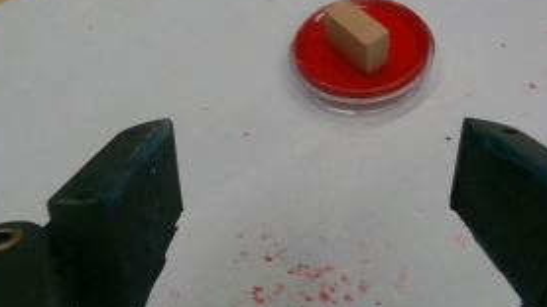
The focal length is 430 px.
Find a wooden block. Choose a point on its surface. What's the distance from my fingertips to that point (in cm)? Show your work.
Where the fingertips would meet: pixel (314, 156), depth ~ 10.8 cm
Wooden block: pixel (357, 34), depth ~ 21.1 cm
Forward = object depth - fingertip depth = 21.1 - 10.8 = 10.3 cm
Right of the fingertips ~ 2.6 cm
Down from the fingertips ~ -6.5 cm
Distance = sqrt(forward**2 + right**2 + down**2) = sqrt(10.3**2 + 2.6**2 + (-6.5)**2) = 12.5 cm
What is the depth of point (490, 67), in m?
0.237
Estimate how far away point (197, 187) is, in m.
0.222
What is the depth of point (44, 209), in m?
0.228
